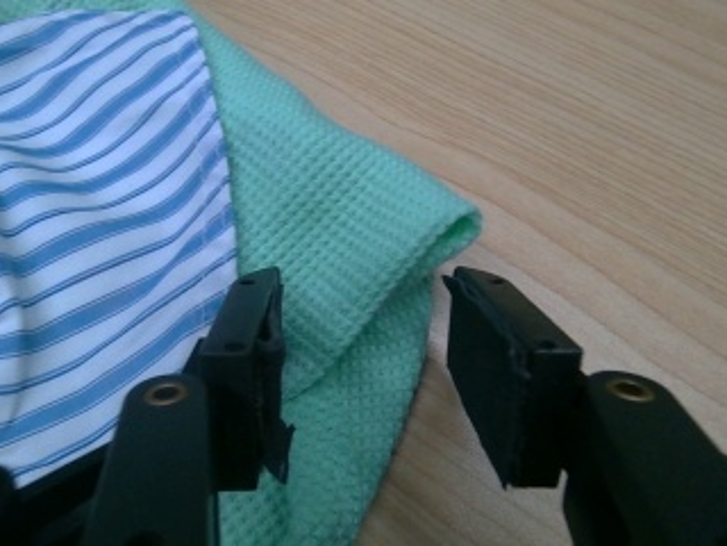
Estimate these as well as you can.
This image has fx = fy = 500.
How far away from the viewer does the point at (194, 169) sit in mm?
121 millimetres.
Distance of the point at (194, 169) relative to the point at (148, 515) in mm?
93 millimetres or so.
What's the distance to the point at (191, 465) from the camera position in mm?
The camera is 51 millimetres from the point at (191, 465).
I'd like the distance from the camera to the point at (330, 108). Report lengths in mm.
Around 149 millimetres.
